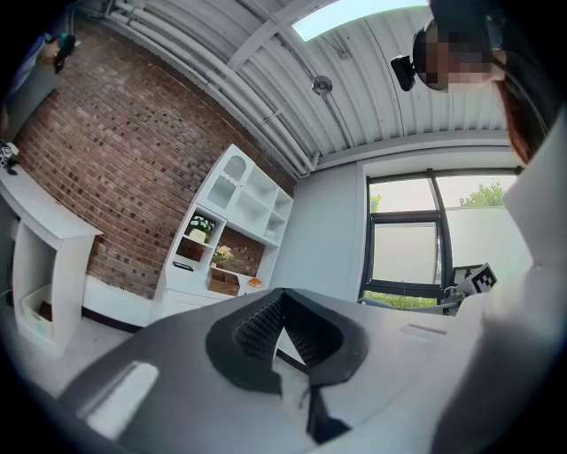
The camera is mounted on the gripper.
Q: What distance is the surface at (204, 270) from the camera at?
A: 36.7in.
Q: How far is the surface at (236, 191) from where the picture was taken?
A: 44.6in.
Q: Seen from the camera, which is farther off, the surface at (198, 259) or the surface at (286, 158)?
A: The surface at (286, 158).
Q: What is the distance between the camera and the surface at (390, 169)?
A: 60.0in.
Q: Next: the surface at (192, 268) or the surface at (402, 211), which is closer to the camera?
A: The surface at (192, 268).
